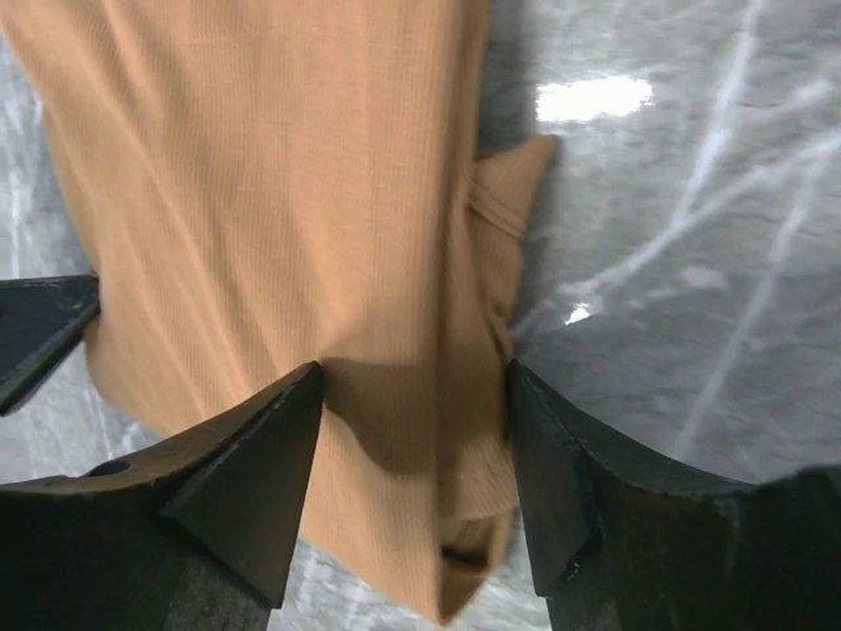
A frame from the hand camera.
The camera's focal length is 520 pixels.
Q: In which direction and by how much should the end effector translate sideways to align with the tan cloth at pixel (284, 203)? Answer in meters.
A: 0.036 to the left
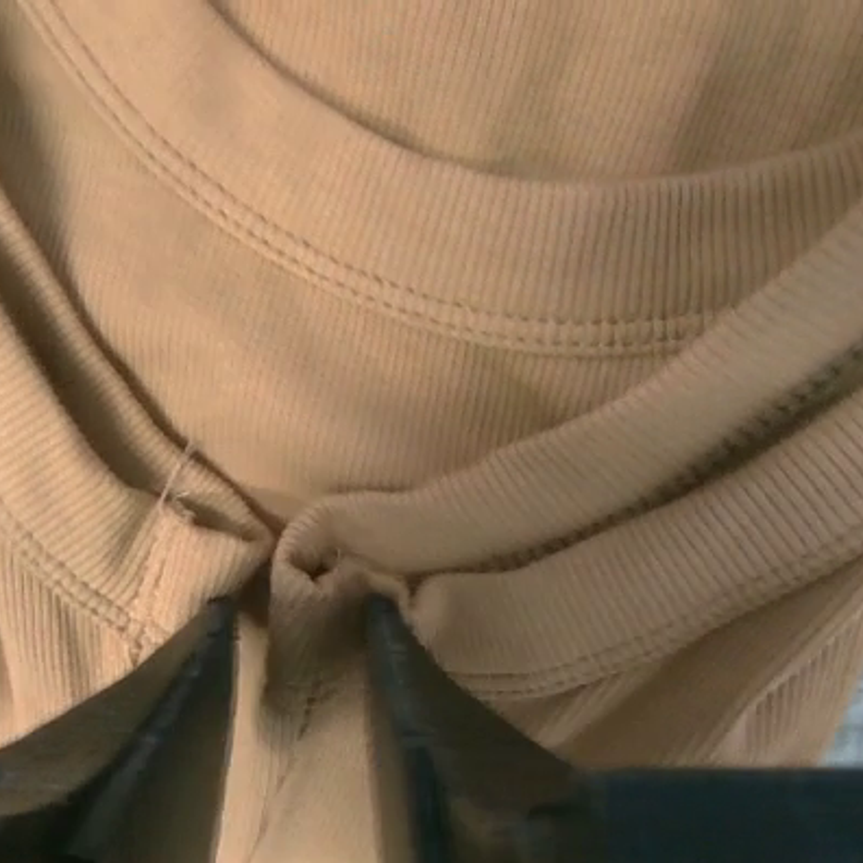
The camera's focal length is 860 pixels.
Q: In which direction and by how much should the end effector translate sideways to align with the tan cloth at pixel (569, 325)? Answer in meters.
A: 0.041 to the right
